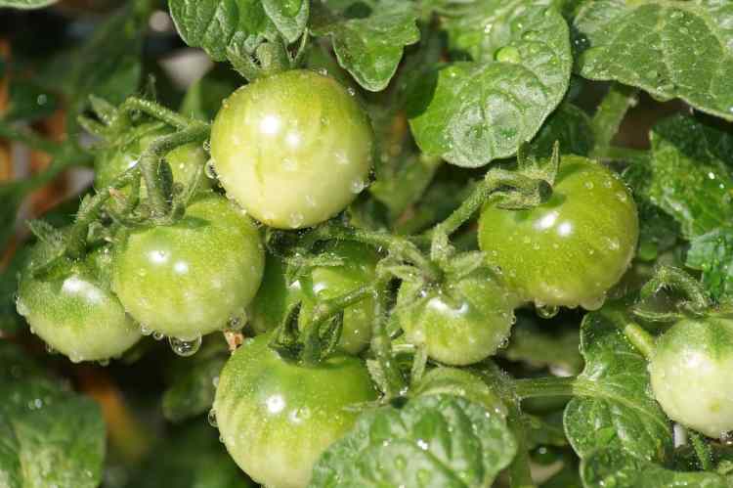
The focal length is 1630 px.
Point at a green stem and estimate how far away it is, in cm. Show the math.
Pixel: (383, 243)
Edges: (320, 227), (442, 273)
Span in the image = √((442 − 320)² + (273 − 227)²) = 130 px
Actual span ≈ 2.2 cm
Depth = focal length × actual span / span in the image = 1630 × 2.2 / 130 = 27.6 cm
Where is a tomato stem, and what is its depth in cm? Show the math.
Pixel: (154, 162)
Edges: (152, 213), (191, 124)
Span in the image = √((191 − 152)² + (213 − 124)²) = 97 px
Actual span ≈ 1.6 cm
Depth = focal length × actual span / span in the image = 1630 × 1.6 / 97 = 26.9 cm
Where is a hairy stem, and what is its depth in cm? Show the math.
Pixel: (611, 115)
Edges: (592, 156), (625, 85)
Span in the image = √((625 − 592)² + (156 − 85)²) = 78 px
Actual span ≈ 1.6 cm
Depth = focal length × actual span / span in the image = 1630 × 1.6 / 78 = 33.4 cm
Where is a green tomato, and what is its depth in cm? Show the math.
Pixel: (291, 148)
Edges: (211, 140), (371, 155)
Span in the image = √((371 − 211)² + (155 − 140)²) = 161 px
Actual span ≈ 2.7 cm
Depth = focal length × actual span / span in the image = 1630 × 2.7 / 161 = 27.3 cm
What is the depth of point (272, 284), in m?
0.289
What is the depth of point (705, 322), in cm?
28.0
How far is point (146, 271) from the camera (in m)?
0.274
